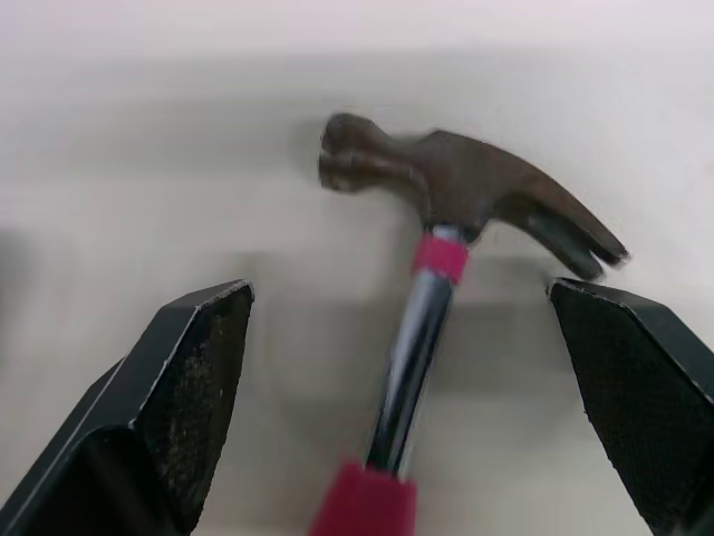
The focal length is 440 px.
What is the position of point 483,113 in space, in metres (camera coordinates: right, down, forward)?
(0.036, -0.044, 0.123)

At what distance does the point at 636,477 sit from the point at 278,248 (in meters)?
0.087

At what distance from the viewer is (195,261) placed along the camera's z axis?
111mm

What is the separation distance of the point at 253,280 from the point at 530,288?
69mm

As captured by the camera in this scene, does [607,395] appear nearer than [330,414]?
Yes

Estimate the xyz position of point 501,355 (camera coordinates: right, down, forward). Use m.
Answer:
(0.033, 0.020, 0.100)

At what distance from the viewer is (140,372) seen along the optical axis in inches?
2.35

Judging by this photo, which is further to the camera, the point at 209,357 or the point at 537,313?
the point at 537,313

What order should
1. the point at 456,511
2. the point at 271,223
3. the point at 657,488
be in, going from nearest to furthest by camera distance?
the point at 657,488 → the point at 456,511 → the point at 271,223

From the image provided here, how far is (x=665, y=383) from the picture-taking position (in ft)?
0.206

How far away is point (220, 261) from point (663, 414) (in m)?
0.096

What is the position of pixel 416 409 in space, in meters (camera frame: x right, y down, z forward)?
(0.012, 0.028, 0.088)

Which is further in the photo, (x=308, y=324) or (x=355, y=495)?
(x=308, y=324)

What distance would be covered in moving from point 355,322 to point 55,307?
7.5cm

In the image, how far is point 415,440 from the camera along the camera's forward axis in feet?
0.307

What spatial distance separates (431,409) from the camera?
96mm

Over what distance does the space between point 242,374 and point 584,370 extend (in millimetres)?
73

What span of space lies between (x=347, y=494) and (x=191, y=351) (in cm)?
3.7

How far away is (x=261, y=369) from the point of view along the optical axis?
101 mm

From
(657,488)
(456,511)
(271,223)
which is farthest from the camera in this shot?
(271,223)

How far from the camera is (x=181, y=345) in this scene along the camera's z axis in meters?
0.064

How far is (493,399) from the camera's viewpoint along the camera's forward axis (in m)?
0.095

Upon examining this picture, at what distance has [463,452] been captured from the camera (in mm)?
91
